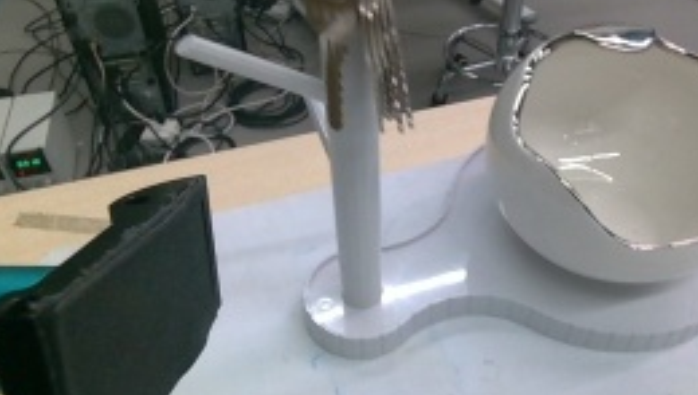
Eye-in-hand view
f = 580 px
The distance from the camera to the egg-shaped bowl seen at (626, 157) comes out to 319 millimetres.
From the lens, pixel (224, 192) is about 403 millimetres away.
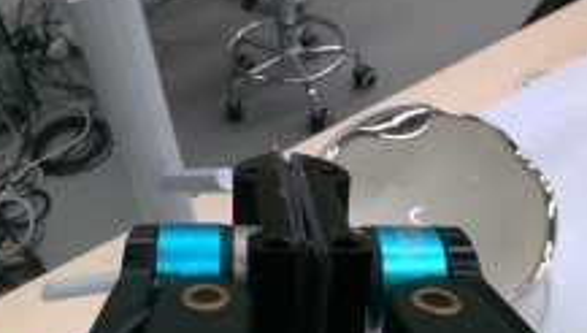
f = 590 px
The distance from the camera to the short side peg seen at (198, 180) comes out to 172 millimetres.
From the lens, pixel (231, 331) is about 65 millimetres away.
